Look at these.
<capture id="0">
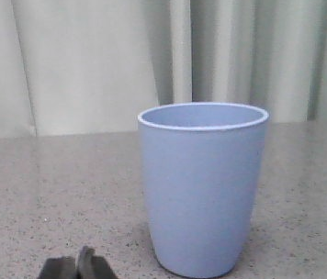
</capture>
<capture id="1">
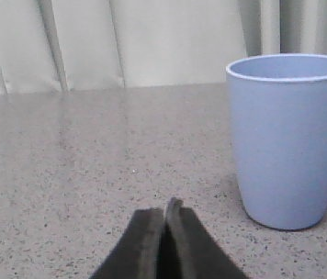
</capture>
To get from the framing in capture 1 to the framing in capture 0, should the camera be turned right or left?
right
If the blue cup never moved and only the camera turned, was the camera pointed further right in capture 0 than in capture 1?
yes
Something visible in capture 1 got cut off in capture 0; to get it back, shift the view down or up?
down
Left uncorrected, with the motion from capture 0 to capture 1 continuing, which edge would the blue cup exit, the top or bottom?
top
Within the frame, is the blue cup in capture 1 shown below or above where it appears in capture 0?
above
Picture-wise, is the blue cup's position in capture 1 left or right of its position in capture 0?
right
